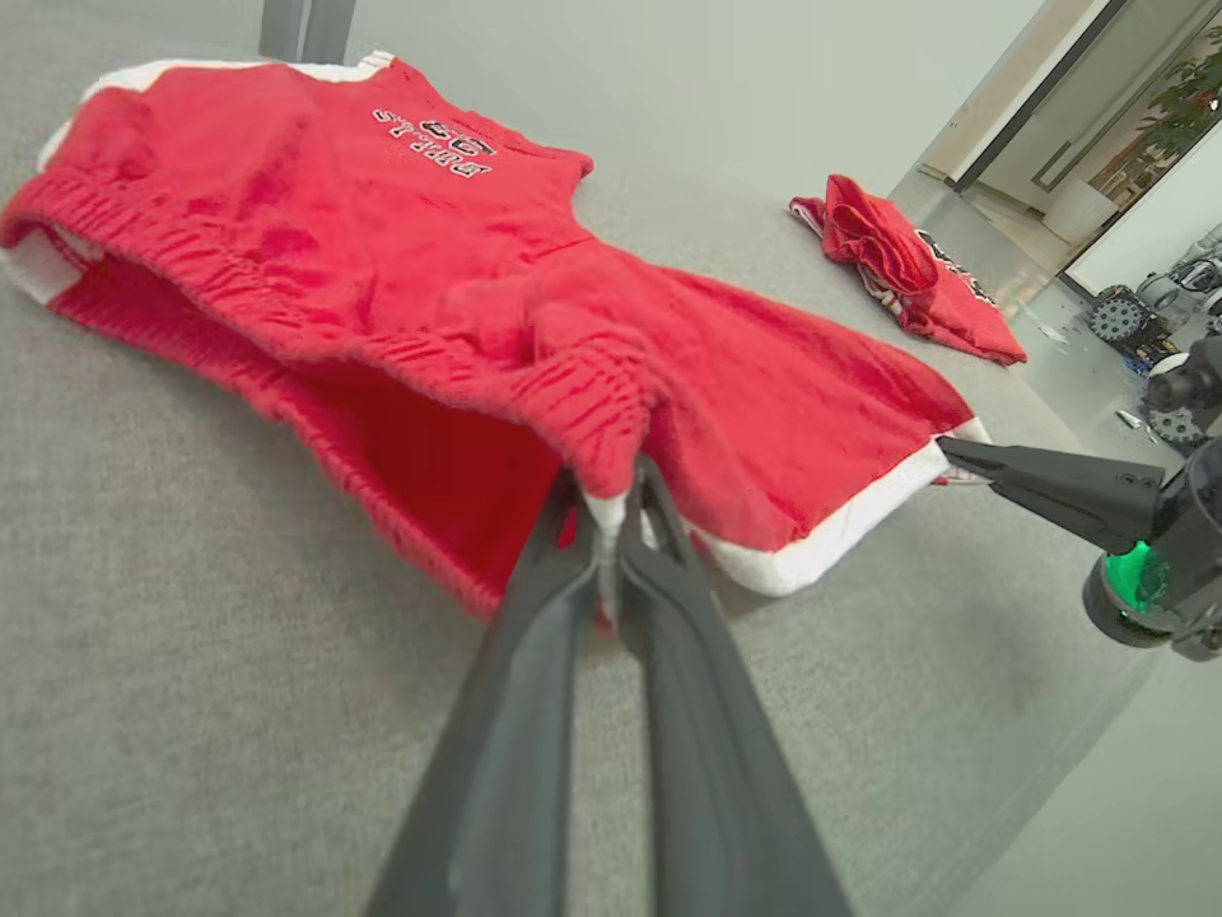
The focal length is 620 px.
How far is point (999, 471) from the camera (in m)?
0.246
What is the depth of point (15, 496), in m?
0.133
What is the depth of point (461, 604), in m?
0.167
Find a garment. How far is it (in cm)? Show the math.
Pixel: (285, 220)
Edges: (82, 107), (828, 567)
Span in the image = √((828 - 82)² + (567 - 107)²) = 876 px
Physical span ≈ 27.9 cm
Depth = focal length · physical span / span in the image = 620 · 27.9 / 876 = 19.7 cm
